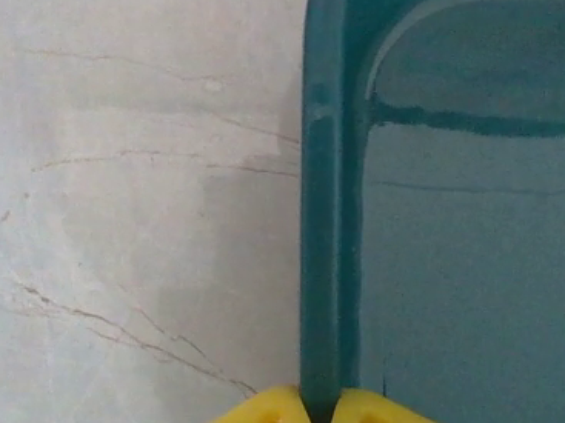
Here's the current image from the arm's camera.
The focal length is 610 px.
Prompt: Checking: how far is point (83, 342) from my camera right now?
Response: Point (83, 342) has a depth from the camera of 15.1 centimetres.

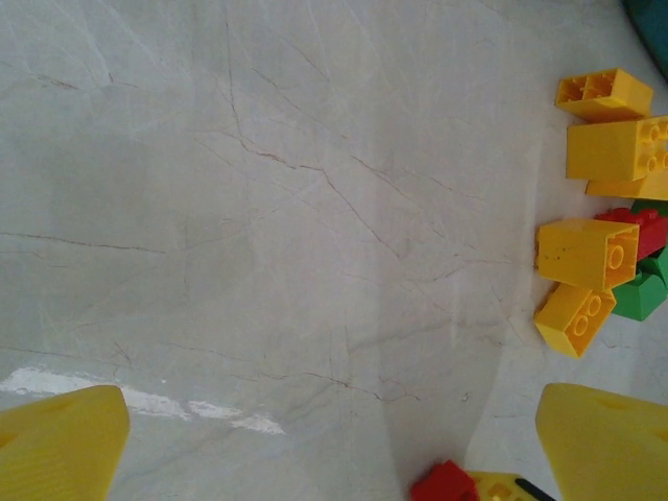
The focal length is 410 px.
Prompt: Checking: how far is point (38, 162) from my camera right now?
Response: Point (38, 162) has a depth from the camera of 12.6 centimetres.

